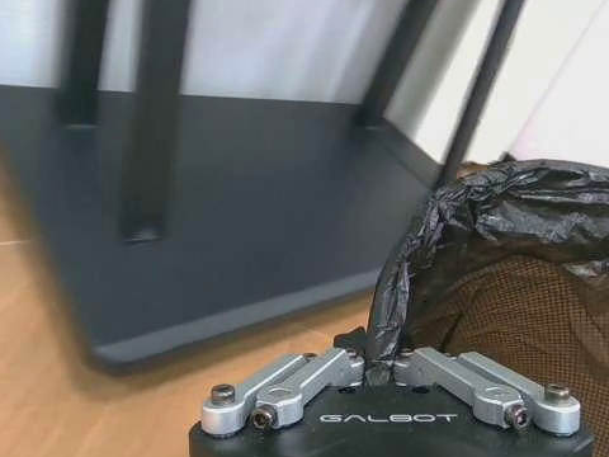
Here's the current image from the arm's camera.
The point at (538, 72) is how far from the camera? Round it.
107 centimeters
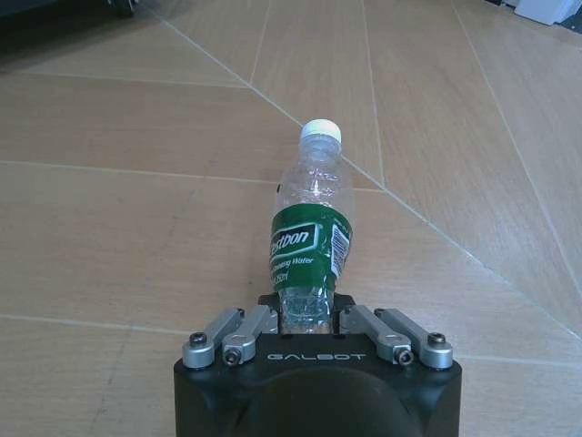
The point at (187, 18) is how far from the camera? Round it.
49 centimeters
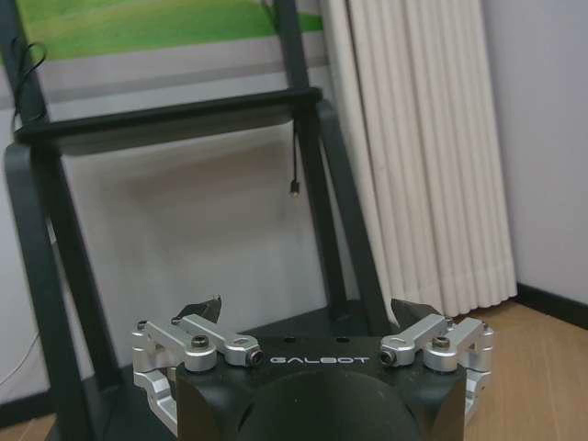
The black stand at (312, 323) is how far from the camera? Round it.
86 centimeters
